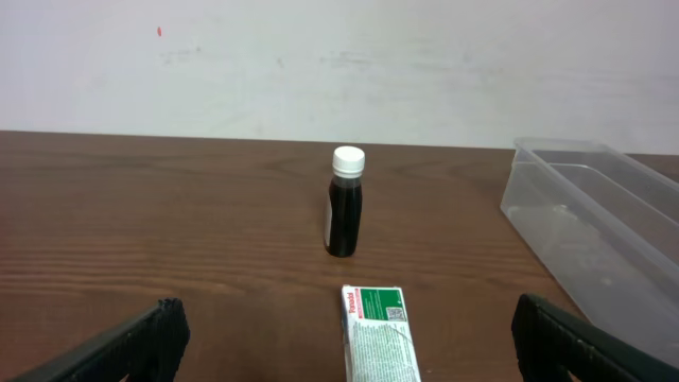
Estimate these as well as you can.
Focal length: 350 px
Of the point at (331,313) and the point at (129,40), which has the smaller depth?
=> the point at (331,313)
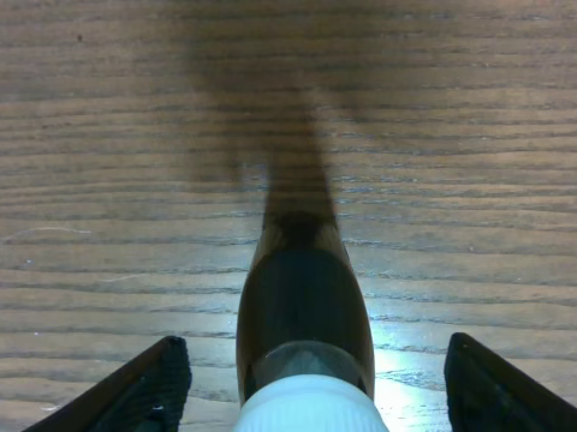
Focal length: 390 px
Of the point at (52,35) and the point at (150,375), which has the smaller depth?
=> the point at (150,375)
